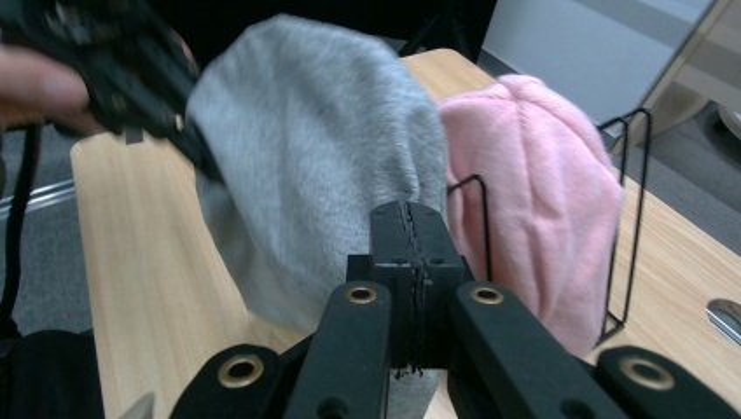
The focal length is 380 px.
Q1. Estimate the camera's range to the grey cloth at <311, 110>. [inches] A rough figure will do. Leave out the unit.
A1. 6

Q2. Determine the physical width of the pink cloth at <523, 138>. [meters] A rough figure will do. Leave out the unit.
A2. 0.07

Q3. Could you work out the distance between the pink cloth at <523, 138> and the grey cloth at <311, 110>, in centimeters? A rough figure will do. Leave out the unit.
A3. 12

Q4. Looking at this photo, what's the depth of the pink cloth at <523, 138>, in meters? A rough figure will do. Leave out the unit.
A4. 0.20

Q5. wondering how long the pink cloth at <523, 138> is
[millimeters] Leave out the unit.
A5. 153

